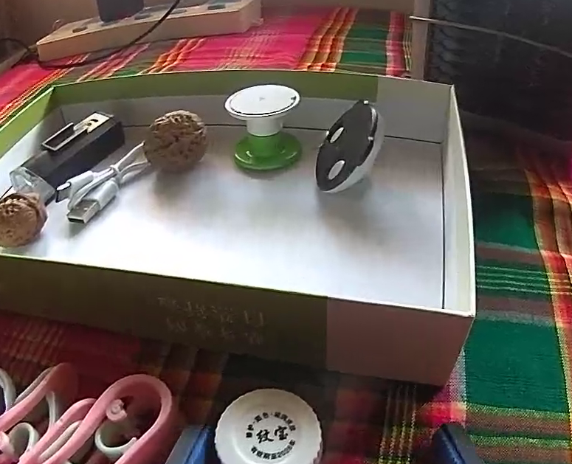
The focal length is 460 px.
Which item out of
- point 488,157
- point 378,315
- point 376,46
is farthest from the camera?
point 376,46

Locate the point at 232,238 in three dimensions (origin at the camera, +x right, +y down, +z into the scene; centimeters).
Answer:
(-2.2, 0.2, 18.2)

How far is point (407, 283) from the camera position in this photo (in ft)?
0.52

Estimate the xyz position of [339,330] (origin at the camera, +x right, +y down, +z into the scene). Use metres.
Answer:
(0.014, 0.026, 0.118)

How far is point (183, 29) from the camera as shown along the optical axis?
1.361 ft

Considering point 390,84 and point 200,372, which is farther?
point 390,84

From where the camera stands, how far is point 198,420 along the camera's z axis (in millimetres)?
124

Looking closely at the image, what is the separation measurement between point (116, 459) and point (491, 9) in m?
0.24

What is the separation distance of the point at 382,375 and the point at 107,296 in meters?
0.09

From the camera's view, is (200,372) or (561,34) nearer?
(200,372)

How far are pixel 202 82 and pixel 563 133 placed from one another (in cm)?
19.0

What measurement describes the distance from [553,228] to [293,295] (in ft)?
0.45

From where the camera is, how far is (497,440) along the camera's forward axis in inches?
4.36

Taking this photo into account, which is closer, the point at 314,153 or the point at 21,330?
the point at 21,330

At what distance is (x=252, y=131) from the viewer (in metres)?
0.21

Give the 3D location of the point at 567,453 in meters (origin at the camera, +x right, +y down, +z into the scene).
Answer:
(0.084, 0.062, 0.104)

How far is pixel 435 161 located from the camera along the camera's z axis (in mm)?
213

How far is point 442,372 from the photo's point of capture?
0.12 m

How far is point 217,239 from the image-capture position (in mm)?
182

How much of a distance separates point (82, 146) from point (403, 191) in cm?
16.5

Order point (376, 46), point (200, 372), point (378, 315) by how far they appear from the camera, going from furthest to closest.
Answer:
point (376, 46) > point (200, 372) > point (378, 315)

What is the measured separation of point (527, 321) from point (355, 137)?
3.91 inches

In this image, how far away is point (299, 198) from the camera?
19.7cm
